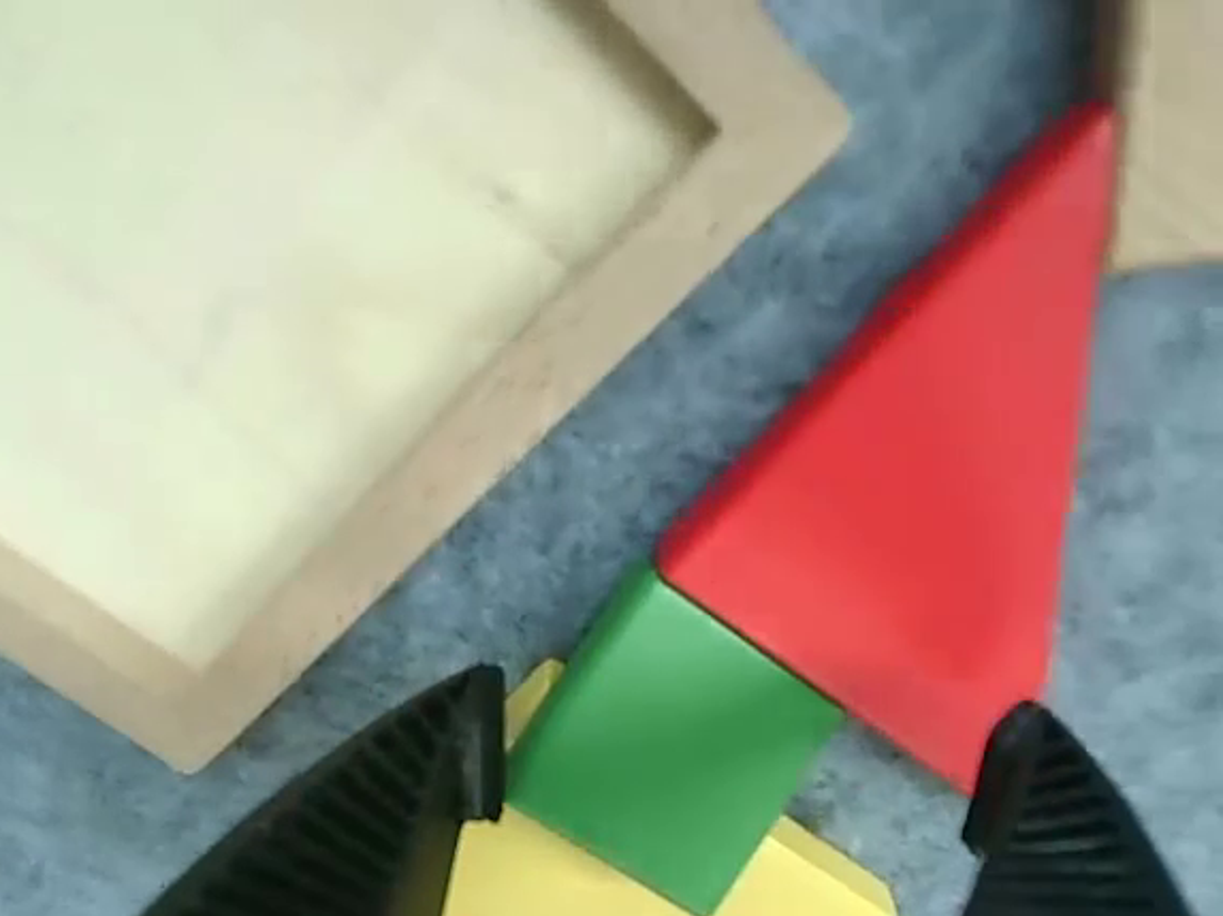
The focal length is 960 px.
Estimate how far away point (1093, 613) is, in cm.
12.9
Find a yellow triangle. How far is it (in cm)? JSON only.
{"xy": [562, 897], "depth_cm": 14.3}
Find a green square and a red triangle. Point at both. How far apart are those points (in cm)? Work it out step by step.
Green square: at (679, 737), depth: about 12.3 cm
Red triangle: at (925, 492), depth: about 11.1 cm
Difference in the image plane: about 4.1 cm
Depth difference = 12.3 - 11.1 = 1.2 cm
Straight-line distance = sqrt(difference in the image plane^2 + depth difference^2) = sqrt(4.1^2 + 1.2^2) = 4.3 cm
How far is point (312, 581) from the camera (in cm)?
12.2
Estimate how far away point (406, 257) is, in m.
0.111
